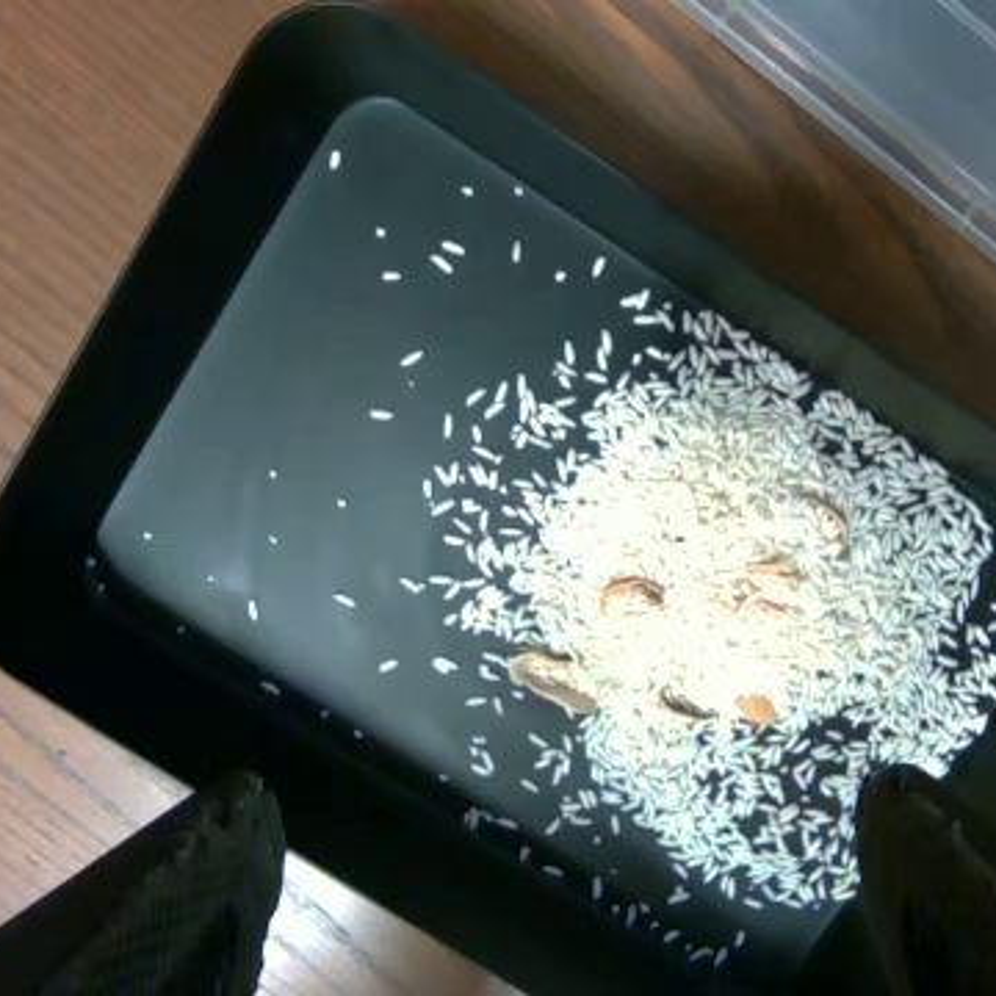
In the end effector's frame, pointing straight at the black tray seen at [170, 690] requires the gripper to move down.
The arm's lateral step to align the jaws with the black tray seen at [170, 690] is 112 millimeters left.
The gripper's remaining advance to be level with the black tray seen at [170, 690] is 136 millimeters.
